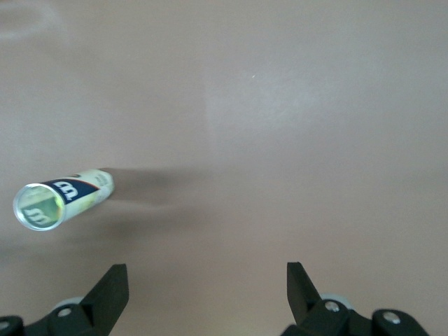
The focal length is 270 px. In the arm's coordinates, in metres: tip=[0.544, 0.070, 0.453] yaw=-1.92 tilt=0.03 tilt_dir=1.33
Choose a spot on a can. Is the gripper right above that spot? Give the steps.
Can: at (44, 204)
Where the gripper would land: (224, 171)
Gap right in the image ≈ -0.308 m
Gap up in the image ≈ -0.033 m
Image right, in the arm's axes = (cos(yaw), sin(yaw)) = (cos(-1.92), sin(-1.92)) = (-0.342, -0.940)
Image up, in the arm's axes = (-sin(yaw), cos(yaw)) = (0.940, -0.342)
Move = gap right × image right + gap up × image up = -0.308 × (-0.342, -0.940) + (-0.033) × (0.940, -0.342) = (0.074, 0.301) m
Goal = tip + move = (0.544, 0.070) + (0.074, 0.301) = (0.618, 0.371) m
Distance to move = √(0.074² + 0.301²) = 0.310 m
Lined up (within 0.02 m)? 0.310 ≥ 0.02, so no
